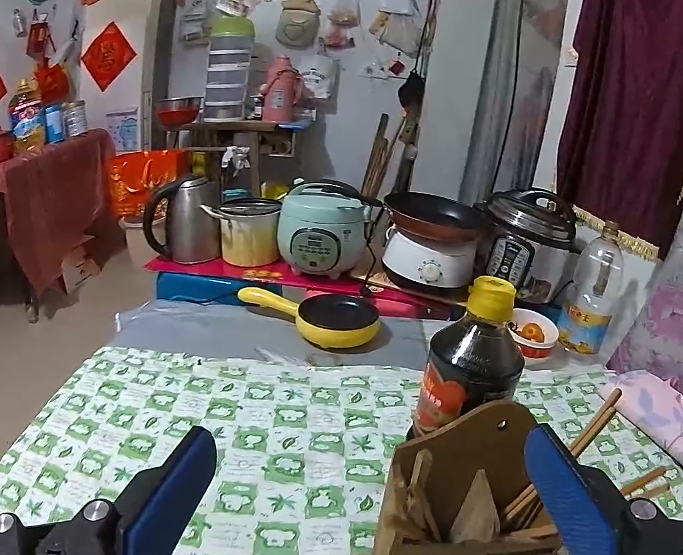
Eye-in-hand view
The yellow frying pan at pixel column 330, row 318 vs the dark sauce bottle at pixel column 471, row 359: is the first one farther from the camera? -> yes
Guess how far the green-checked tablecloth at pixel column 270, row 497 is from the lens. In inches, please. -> 13.9 inches
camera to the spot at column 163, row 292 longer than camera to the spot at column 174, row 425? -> yes
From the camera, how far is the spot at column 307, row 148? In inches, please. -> 90.6 inches
